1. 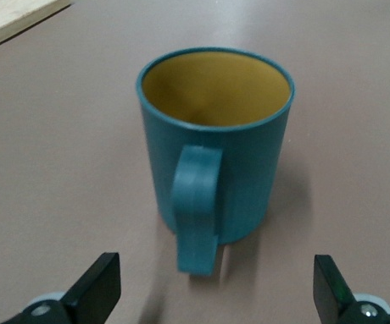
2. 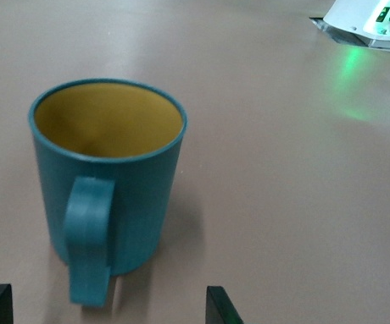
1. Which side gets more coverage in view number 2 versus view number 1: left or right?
right
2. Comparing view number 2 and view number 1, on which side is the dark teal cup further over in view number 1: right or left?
right
